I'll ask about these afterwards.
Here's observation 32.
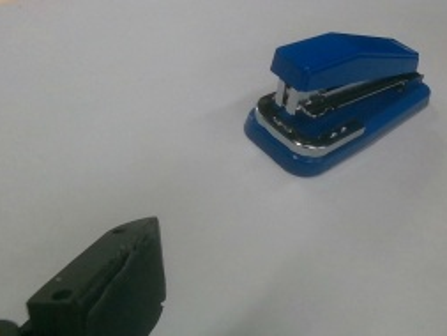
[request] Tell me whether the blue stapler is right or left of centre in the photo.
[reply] right
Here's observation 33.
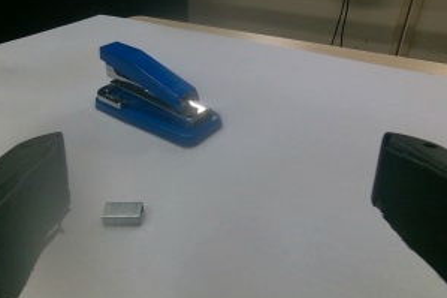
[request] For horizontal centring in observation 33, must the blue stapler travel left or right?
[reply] right
